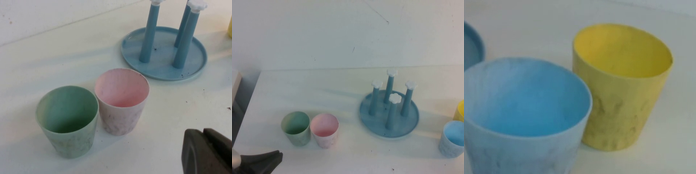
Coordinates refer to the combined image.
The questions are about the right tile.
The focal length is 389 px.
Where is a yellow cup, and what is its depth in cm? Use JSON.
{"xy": [621, 84], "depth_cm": 26.7}
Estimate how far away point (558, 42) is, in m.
0.440
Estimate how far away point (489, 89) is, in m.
0.251
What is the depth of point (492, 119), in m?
0.264
